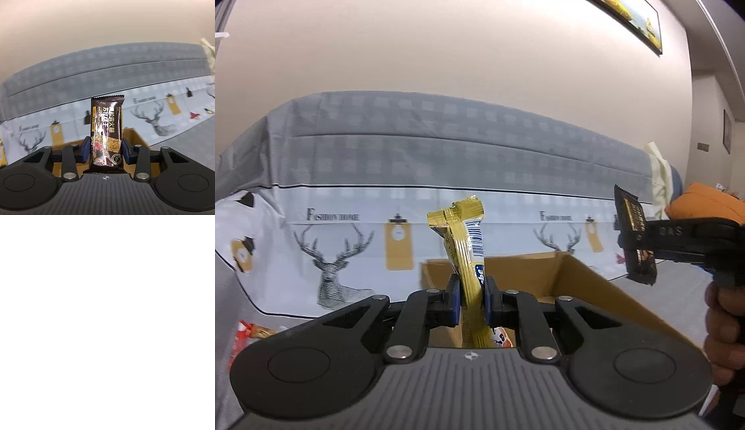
Q1. Distance, the box at 572,281 to the yellow bar at 468,245? (Unit: metres)
A1. roughly 0.359 metres

Q2. Estimate depth: pixel 436,49. (Unit: metres)
A2. Around 0.650 metres.

Q3. How far does the box at 572,281 lie from the point of view of this shot? (Unit: metres)
A3. Roughly 0.434 metres from the viewpoint.

Q4. I'd like the distance from the camera to pixel 361,307. (Unit: metres)
A4. Pixel 361,307 sits about 0.084 metres away.

Q5. What is the distance between pixel 390,195 and pixel 489,73, measured point to point? (Unit: metres)
A5. ~0.536 metres

